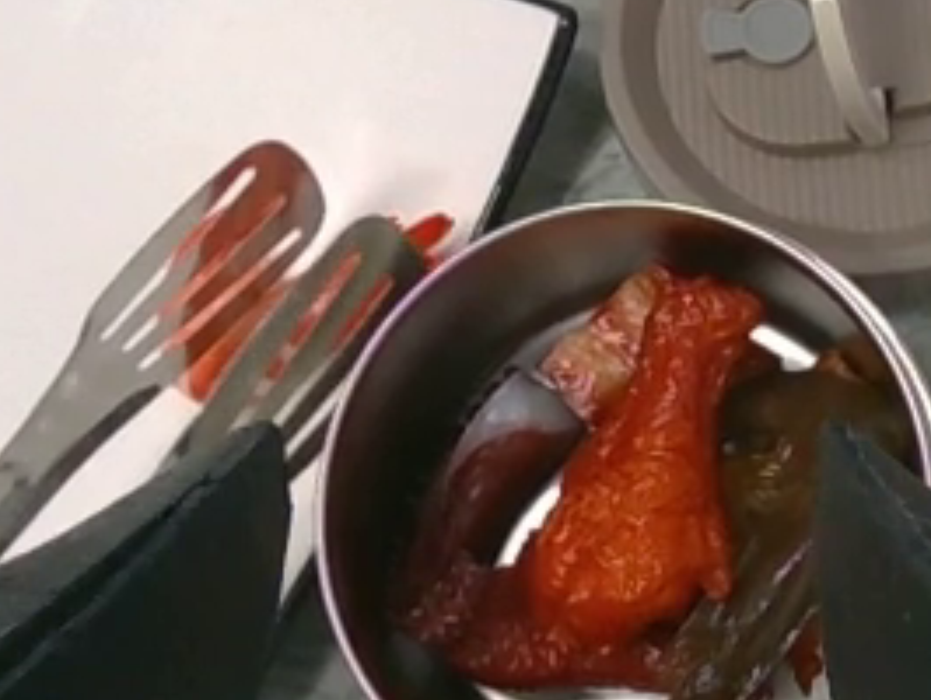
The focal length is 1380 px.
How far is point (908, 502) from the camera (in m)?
0.117
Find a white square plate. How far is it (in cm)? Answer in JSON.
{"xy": [22, 29], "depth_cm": 34.1}
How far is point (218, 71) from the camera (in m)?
0.325
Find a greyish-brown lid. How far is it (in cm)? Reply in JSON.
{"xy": [880, 29], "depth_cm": 29.1}
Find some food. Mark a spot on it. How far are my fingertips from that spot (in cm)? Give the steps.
Where the fingertips would meet: at (540, 465), depth ≈ 14.9 cm
Food: at (659, 582), depth ≈ 23.6 cm
Forward = object depth - fingertip depth = 23.6 - 14.9 = 8.7 cm
Right of the fingertips ≈ 1.7 cm
Down from the fingertips ≈ 3.1 cm
Straight-line distance = √(forward² + right² + down²) = √(8.7² + 1.7² + 3.1²) = 9.4 cm
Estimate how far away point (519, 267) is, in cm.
26.3
